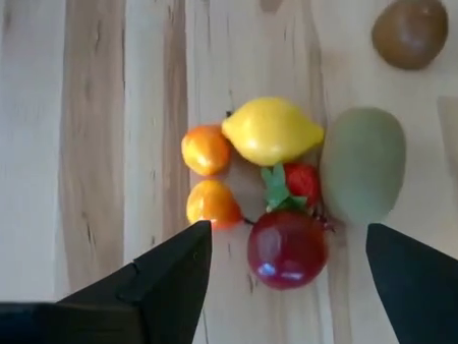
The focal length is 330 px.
To get the lemon sliding away from the green-brown oval fruit near (362, 166), which side of it do I hit, right or left, camera view? Answer in JSON. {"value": "right"}
If I want a cropped picture showing the green-brown oval fruit near (362, 166) without the lemon, should I cut from the left or right side? Answer in JSON. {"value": "left"}
